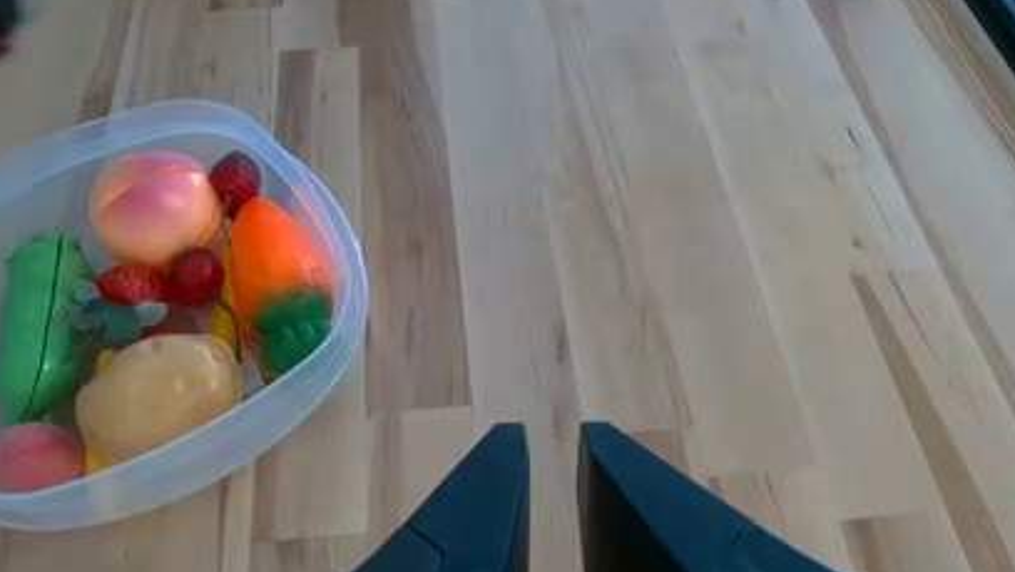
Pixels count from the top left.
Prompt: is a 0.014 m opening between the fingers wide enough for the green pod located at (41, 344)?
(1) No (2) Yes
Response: (1) No

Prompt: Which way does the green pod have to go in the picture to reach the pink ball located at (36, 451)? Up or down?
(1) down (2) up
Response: (1) down

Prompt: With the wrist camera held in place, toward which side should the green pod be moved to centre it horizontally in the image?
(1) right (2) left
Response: (1) right

